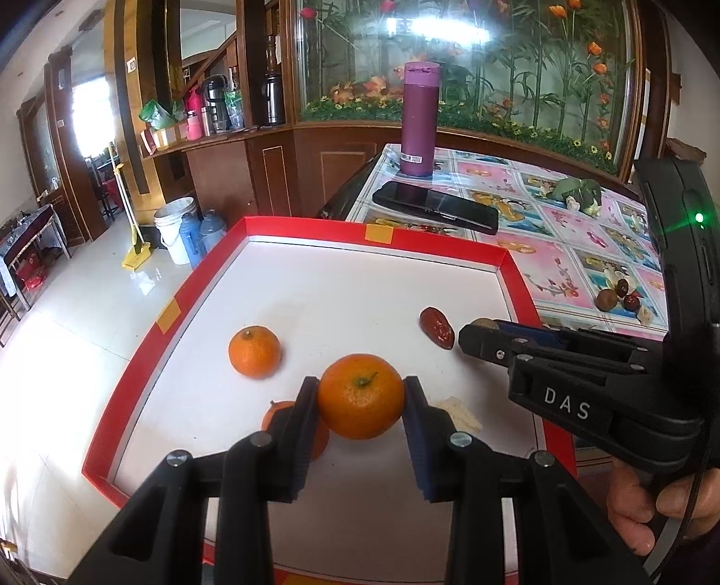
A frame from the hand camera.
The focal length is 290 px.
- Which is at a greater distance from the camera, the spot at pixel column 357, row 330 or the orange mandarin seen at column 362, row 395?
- The spot at pixel column 357, row 330
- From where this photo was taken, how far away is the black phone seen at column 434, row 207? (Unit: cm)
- 35.3 centimeters
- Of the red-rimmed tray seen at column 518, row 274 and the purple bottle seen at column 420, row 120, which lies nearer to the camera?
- The red-rimmed tray
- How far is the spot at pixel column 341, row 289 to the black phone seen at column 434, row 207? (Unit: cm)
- 19.9 centimeters
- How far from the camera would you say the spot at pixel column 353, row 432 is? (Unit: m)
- 0.098 meters
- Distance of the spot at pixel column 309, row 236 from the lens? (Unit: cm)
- 27.1 centimeters
